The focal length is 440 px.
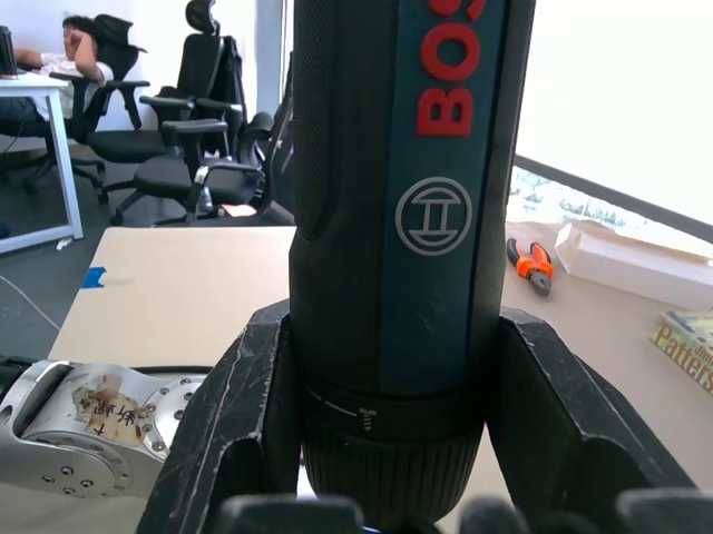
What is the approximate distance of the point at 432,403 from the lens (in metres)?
0.074

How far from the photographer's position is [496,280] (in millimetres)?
72

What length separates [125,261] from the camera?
19.56 inches

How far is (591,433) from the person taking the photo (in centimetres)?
5.7

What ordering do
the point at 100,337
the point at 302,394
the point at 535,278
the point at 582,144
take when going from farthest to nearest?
1. the point at 582,144
2. the point at 535,278
3. the point at 100,337
4. the point at 302,394

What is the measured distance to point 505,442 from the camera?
0.078 metres

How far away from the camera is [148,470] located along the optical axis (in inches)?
8.35

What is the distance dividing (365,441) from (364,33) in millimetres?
64

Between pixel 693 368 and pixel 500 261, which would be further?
pixel 693 368

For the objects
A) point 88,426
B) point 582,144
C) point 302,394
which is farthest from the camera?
point 582,144

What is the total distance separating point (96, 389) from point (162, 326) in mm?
184

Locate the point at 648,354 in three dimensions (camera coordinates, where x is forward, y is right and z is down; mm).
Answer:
(456, 307, 98)

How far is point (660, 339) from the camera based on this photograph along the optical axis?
18.30 inches

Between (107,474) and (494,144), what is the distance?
0.240 metres

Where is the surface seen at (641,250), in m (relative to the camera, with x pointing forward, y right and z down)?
(0.579, 0.379, -0.015)

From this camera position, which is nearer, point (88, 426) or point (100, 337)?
point (88, 426)

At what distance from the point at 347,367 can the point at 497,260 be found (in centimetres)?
3.0

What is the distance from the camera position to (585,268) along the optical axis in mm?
595

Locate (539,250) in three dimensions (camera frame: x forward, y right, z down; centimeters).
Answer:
(60.7, 25.3, -1.5)

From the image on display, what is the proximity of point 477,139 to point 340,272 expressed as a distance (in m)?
0.028

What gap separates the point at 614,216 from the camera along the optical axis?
90.5 cm

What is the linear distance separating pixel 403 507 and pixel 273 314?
45 millimetres

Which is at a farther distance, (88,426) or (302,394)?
(88,426)
